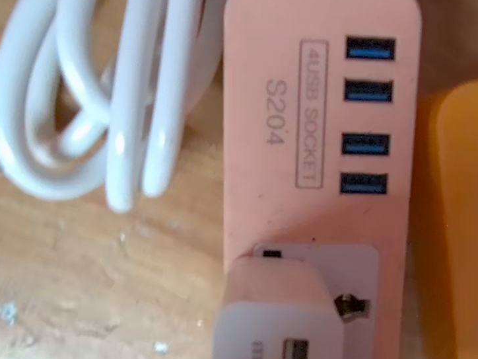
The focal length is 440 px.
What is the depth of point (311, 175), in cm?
11.4
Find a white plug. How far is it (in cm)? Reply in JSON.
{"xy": [277, 332], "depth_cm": 8.5}
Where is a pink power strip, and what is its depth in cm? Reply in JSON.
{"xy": [321, 40], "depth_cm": 11.0}
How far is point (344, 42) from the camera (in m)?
0.110
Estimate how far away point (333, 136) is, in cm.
11.3
